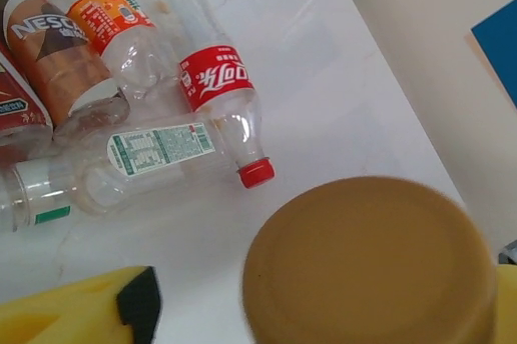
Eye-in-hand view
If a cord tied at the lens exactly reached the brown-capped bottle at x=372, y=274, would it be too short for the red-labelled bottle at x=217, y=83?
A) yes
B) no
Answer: A
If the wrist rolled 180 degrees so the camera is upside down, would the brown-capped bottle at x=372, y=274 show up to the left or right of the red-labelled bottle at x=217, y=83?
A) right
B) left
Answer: B
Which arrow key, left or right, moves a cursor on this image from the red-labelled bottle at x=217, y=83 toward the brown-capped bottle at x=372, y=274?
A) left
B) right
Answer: B
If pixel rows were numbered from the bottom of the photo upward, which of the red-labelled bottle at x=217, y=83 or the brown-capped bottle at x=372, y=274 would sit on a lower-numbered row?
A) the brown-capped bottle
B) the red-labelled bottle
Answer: A
